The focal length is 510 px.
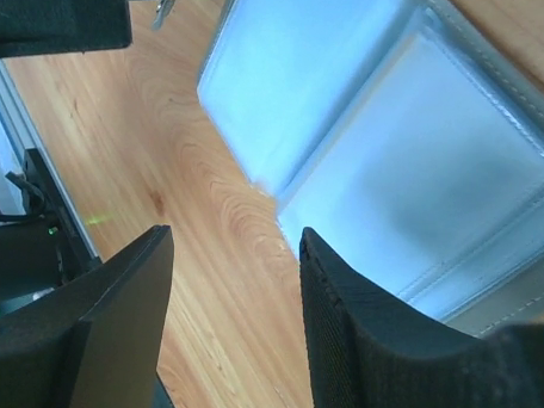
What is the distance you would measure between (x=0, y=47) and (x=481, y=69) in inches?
4.74

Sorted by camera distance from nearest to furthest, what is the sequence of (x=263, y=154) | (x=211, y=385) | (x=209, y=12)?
(x=263, y=154), (x=209, y=12), (x=211, y=385)

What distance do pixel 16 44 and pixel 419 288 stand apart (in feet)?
0.429

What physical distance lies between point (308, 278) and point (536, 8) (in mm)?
89

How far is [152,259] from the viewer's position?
11.6 cm

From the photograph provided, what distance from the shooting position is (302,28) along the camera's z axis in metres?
0.174

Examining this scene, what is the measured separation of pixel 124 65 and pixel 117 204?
101mm

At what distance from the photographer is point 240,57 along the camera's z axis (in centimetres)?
20.3

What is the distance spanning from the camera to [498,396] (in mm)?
35

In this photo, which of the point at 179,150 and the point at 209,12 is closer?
the point at 209,12

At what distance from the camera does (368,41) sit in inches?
6.13

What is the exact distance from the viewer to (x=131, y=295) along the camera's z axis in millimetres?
98

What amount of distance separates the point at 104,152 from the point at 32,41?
0.814ft

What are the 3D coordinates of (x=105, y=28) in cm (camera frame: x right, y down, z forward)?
(-3.9, -4.1, 11.7)

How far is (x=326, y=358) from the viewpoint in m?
0.087

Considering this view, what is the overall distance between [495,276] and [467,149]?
35 millimetres

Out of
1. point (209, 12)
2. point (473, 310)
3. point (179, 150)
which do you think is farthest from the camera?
point (179, 150)

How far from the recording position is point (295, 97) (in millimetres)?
184

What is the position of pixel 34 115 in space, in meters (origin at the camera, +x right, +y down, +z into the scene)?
(-0.222, -0.083, 0.464)

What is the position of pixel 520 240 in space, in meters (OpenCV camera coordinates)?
(0.063, 0.009, 0.134)

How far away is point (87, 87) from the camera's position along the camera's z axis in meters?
0.357

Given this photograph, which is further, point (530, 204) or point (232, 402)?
point (232, 402)

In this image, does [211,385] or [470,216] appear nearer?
[470,216]
